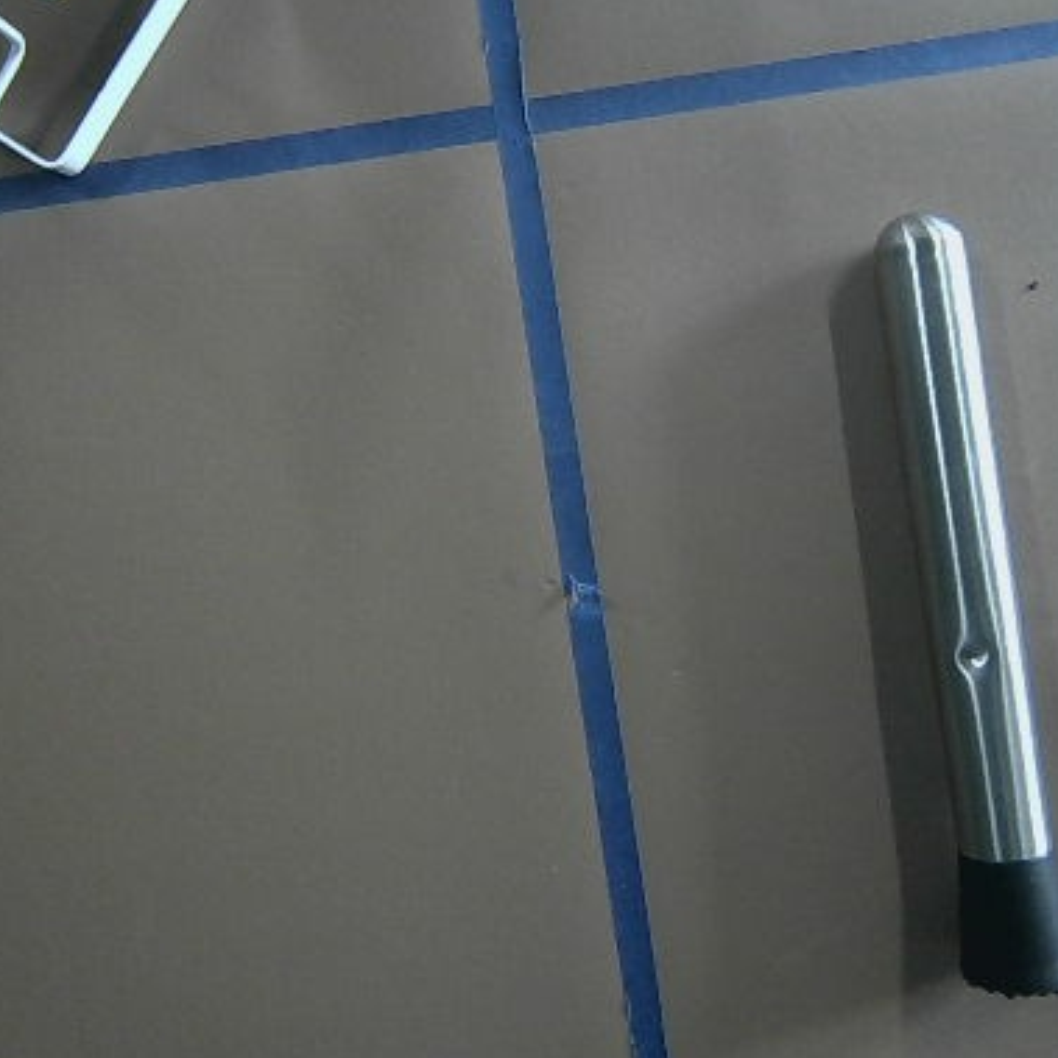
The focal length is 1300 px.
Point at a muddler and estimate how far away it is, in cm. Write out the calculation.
Pixel: (967, 618)
Edges: (929, 216), (1024, 995)
Apparent span = √((1024 − 929)² + (995 − 216)²) = 785 px
Real span ≈ 20.7 cm
Distance from the camera = focal length × real span ÷ apparent span = 1300 × 20.7 ÷ 785 = 34.3 cm
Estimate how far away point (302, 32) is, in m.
0.36
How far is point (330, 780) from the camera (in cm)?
36.2
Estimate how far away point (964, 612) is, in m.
0.34
